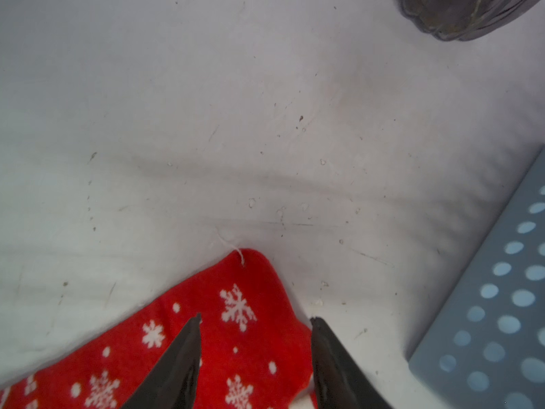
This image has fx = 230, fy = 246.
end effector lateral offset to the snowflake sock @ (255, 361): Left by 0.2 cm.
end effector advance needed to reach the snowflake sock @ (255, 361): 1.2 cm.
